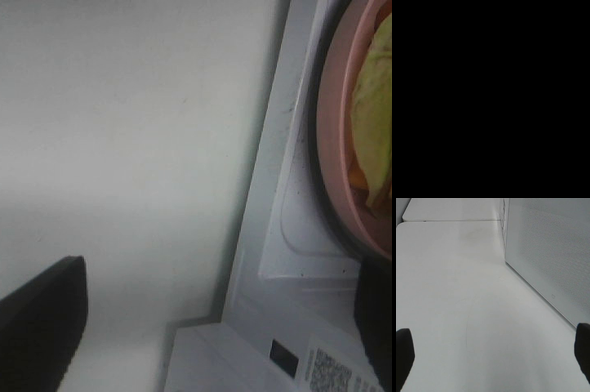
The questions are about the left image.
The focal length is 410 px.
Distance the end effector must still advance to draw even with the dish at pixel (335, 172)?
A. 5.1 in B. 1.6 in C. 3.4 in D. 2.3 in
A

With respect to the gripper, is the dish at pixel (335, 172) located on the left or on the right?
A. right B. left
A

